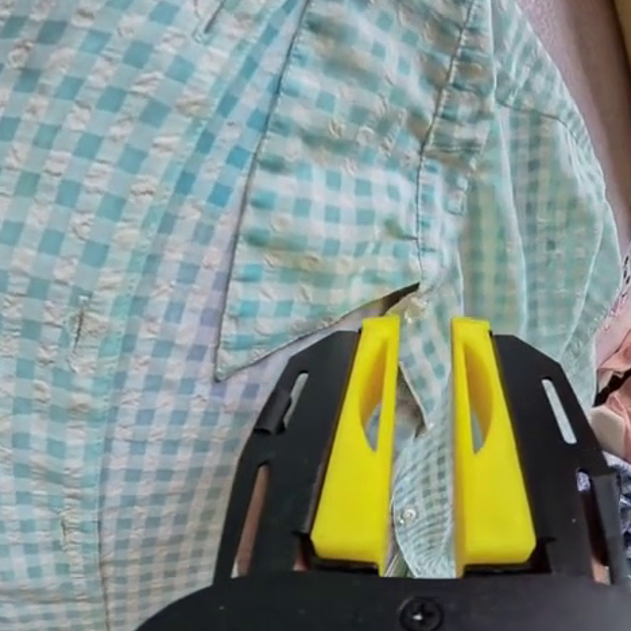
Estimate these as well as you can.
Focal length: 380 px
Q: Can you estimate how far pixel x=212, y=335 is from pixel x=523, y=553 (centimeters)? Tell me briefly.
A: Best guess: 13.4 centimetres.
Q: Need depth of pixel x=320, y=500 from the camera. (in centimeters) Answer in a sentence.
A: It's 7.0 centimetres away.
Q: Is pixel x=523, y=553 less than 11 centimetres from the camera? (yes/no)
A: Yes
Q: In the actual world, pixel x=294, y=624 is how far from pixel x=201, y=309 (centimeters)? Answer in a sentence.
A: It's about 12.1 centimetres.
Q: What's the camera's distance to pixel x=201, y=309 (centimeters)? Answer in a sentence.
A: Its depth is about 15.0 centimetres.
